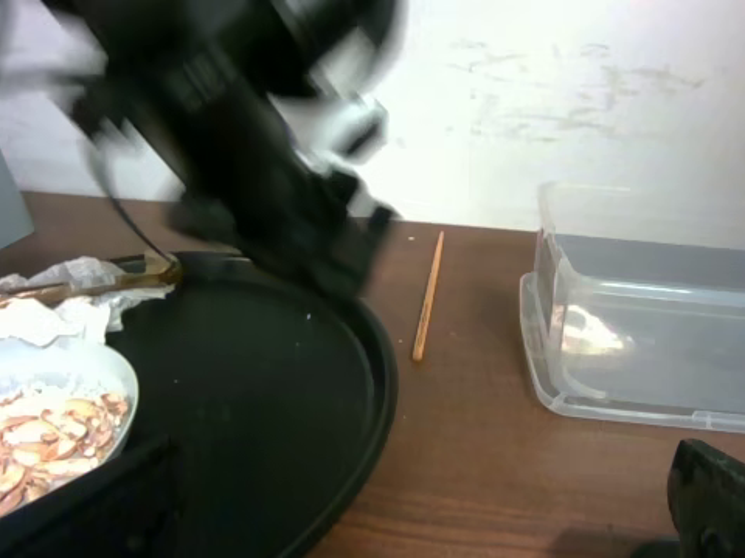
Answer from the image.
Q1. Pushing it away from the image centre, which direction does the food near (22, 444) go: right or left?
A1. Left.

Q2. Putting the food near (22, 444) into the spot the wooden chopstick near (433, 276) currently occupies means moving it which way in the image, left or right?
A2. Right.

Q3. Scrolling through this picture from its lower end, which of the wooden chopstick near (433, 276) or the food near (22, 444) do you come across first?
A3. The food.

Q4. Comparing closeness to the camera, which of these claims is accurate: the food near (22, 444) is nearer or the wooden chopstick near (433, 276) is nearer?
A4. The food is nearer.

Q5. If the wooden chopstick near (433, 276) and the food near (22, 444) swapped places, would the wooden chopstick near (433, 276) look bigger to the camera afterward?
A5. Yes.

